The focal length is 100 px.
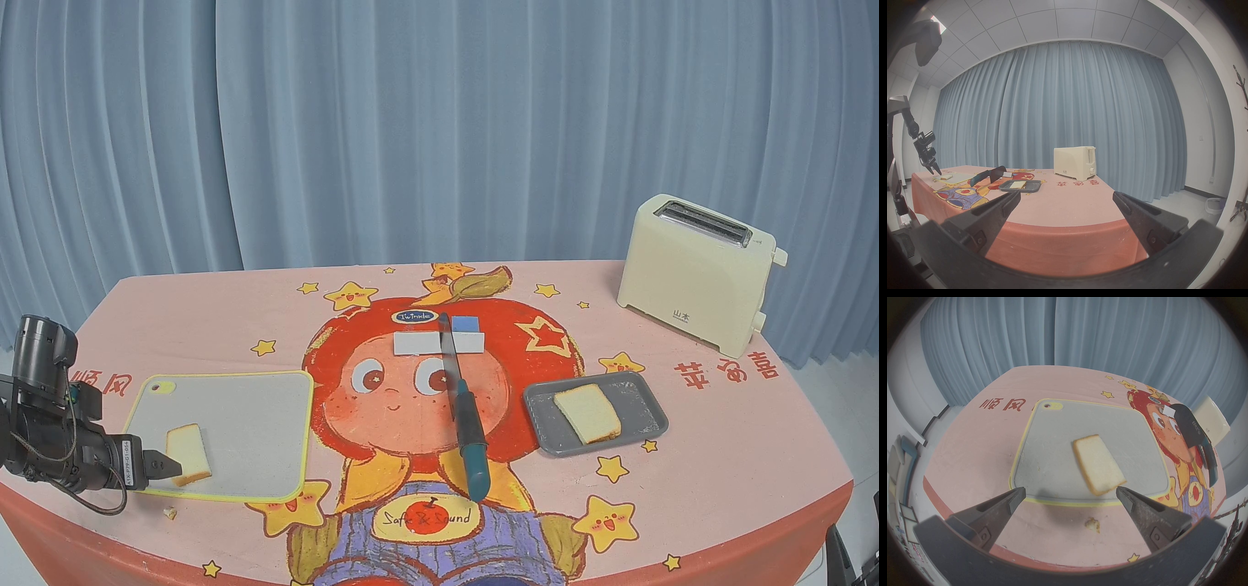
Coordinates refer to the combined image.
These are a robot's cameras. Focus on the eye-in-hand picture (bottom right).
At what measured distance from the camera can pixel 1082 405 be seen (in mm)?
209

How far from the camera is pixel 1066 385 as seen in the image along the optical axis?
0.27m

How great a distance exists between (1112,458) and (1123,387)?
315 mm

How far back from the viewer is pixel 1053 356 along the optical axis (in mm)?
701

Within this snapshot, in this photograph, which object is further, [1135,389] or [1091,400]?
[1135,389]

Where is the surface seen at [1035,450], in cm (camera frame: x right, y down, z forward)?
(-4.7, 1.3, 14.2)

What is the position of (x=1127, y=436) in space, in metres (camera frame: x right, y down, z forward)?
(0.110, -0.008, 0.164)

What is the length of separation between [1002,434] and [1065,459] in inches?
4.92

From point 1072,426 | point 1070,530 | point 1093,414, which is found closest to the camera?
point 1070,530

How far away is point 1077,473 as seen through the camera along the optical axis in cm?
12.6

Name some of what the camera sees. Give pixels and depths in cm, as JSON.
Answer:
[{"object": "half slice", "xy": [1098, 464], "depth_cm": 12.1}, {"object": "board", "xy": [1053, 455], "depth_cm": 13.9}]

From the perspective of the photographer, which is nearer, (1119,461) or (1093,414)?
(1119,461)

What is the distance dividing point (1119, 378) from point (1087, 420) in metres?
0.36

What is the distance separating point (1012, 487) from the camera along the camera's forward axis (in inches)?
4.36

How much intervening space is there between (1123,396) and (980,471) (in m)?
0.38

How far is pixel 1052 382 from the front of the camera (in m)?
0.28

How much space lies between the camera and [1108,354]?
1.972 ft

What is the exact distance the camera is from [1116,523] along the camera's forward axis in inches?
3.61
